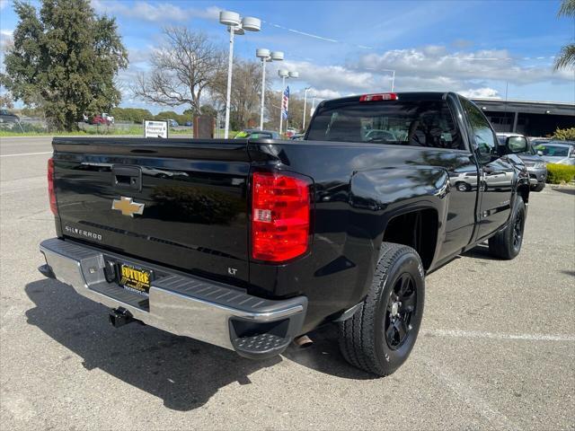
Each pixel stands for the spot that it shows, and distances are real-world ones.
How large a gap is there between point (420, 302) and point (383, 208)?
1.02 m

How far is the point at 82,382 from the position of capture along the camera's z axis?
295 cm

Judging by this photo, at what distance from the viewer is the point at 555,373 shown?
125 inches

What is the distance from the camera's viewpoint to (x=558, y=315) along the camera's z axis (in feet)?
13.8

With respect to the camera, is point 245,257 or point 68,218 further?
point 68,218

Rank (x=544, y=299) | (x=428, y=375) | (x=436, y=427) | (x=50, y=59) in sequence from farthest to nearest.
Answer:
(x=50, y=59)
(x=544, y=299)
(x=428, y=375)
(x=436, y=427)

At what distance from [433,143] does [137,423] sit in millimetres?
3372

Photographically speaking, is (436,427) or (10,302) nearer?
(436,427)

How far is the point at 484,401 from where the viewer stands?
9.23 feet

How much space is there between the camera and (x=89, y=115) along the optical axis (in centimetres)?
4422

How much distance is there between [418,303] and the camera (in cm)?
326

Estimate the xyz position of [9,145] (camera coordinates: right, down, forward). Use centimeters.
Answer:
(-1395, -354, 2275)

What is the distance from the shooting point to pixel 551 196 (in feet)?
45.0

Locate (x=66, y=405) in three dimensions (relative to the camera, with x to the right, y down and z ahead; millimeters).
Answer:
(-1317, 1130, 2697)

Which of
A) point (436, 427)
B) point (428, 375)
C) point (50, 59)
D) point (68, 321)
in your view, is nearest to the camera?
point (436, 427)

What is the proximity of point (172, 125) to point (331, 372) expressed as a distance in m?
62.5

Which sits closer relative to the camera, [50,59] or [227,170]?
[227,170]

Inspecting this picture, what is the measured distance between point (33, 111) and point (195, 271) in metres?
51.6

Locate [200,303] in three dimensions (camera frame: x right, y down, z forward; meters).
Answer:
(-0.42, 0.43, 2.22)

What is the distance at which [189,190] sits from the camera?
2467mm

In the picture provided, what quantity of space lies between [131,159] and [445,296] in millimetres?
3385

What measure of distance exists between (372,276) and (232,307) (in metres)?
0.91

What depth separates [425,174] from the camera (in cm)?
314
